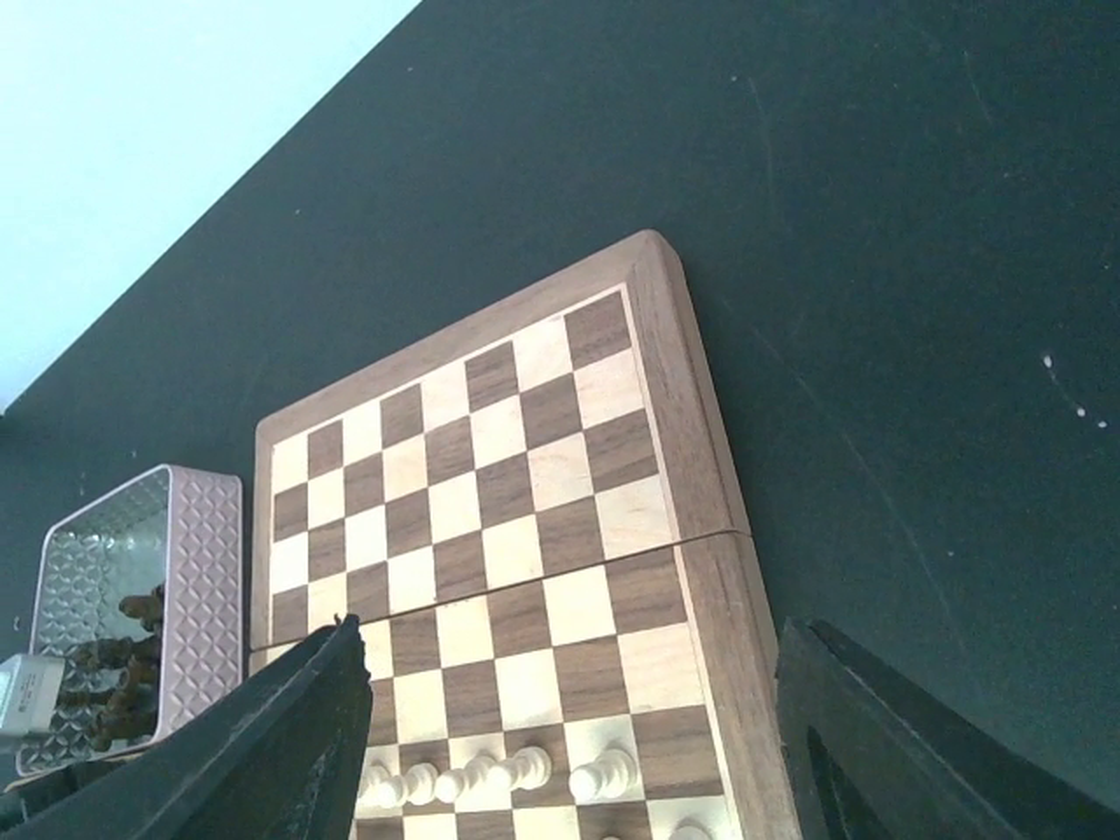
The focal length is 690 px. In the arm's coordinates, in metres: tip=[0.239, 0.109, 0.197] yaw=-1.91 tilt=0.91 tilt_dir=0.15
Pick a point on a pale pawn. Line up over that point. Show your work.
Pale pawn: pixel (608, 777)
Where the gripper would land: (841, 650)
Offset right in the picture ~ -0.080 m
Offset up in the picture ~ -0.044 m
Picture right, in the arm's axes = (cos(yaw), sin(yaw)) = (cos(-1.91), sin(-1.91)) = (-0.333, -0.943)
Picture up, in the arm's axes = (-sin(yaw), cos(yaw)) = (0.943, -0.333)
Move = offset right * picture right + offset up * picture up = -0.080 * (-0.333, -0.943) + (-0.044) * (0.943, -0.333) = (-0.015, 0.090) m
Target = tip + move = (0.239, 0.109) + (-0.015, 0.090) = (0.224, 0.199) m
Distance to move = sqrt((-0.015)**2 + 0.090**2) = 0.091 m
Lined up already (within 0.02 m)? 0.091 >= 0.02, so no
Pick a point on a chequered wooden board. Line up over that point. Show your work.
Chequered wooden board: pixel (573, 664)
Where the gripper would land: (841, 650)
Offset right in the picture ~ -0.100 m
Offset up in the picture ~ -0.006 m
Picture right, in the arm's axes = (cos(yaw), sin(yaw)) = (cos(-1.91), sin(-1.91)) = (-0.333, -0.943)
Picture up, in the arm's axes = (-sin(yaw), cos(yaw)) = (0.943, -0.333)
Move = offset right * picture right + offset up * picture up = -0.100 * (-0.333, -0.943) + (-0.006) * (0.943, -0.333) = (0.028, 0.096) m
Target = tip + move = (0.239, 0.109) + (0.028, 0.096) = (0.267, 0.205) m
Distance to move = sqrt(0.028**2 + 0.096**2) = 0.100 m
Lined up already (within 0.02 m)? 0.100 >= 0.02, so no
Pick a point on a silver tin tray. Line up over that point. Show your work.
Silver tin tray: pixel (196, 511)
Where the gripper would land: (841, 650)
Offset right in the picture ~ -0.374 m
Offset up in the picture ~ 0.083 m
Picture right, in the arm's axes = (cos(yaw), sin(yaw)) = (cos(-1.91), sin(-1.91)) = (-0.333, -0.943)
Picture up, in the arm's axes = (-sin(yaw), cos(yaw)) = (0.943, -0.333)
Move = offset right * picture right + offset up * picture up = -0.374 * (-0.333, -0.943) + 0.083 * (0.943, -0.333) = (0.203, 0.325) m
Target = tip + move = (0.239, 0.109) + (0.203, 0.325) = (0.442, 0.434) m
Distance to move = sqrt(0.203**2 + 0.325**2) = 0.383 m
Lined up already (within 0.02 m)? 0.383 >= 0.02, so no
